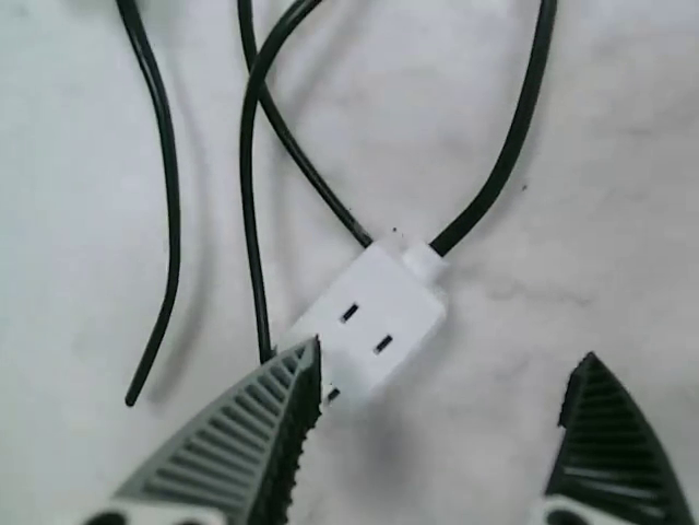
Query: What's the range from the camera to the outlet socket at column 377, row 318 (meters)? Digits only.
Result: 0.131
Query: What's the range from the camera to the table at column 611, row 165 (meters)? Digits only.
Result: 0.126
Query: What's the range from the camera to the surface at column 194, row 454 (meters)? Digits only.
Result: 0.086
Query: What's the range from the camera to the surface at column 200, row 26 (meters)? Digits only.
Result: 0.135
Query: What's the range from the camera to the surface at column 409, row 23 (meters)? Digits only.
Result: 0.126
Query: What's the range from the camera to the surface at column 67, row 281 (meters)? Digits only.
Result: 0.172
